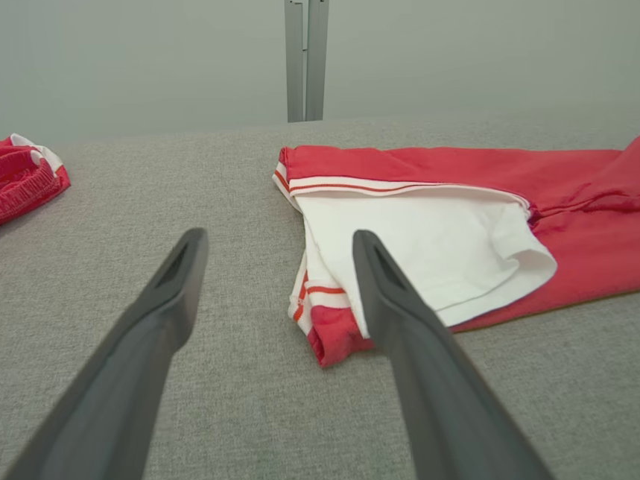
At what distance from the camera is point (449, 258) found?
0.231 meters

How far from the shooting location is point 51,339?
191mm

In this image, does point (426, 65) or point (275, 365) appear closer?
point (275, 365)

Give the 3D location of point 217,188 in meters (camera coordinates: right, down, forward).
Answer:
(-0.090, -0.046, 0.308)

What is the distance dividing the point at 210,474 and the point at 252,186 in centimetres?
21.5

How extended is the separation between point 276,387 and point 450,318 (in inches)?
3.85

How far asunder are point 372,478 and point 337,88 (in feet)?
2.329

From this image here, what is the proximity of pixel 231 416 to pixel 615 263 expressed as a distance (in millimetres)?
247

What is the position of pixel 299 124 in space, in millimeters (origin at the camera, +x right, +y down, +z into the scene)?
(-25, -141, 436)

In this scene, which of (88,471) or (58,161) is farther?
(58,161)

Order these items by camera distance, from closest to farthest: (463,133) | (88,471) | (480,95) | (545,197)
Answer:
(88,471)
(545,197)
(463,133)
(480,95)

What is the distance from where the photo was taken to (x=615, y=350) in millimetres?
215

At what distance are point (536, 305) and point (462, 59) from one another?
69.5 cm

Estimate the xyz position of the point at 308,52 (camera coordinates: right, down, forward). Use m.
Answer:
(-0.022, -0.362, 0.683)

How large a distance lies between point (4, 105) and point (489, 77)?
98.6 cm

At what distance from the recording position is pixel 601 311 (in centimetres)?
23.2

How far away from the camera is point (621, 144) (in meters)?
0.409

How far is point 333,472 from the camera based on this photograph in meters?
0.164

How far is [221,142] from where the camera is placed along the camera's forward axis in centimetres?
39.4

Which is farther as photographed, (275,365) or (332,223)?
(332,223)

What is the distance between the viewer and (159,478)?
0.503 ft

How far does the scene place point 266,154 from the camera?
1.189ft

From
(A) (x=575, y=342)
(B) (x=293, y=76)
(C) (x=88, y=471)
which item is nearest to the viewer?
(C) (x=88, y=471)
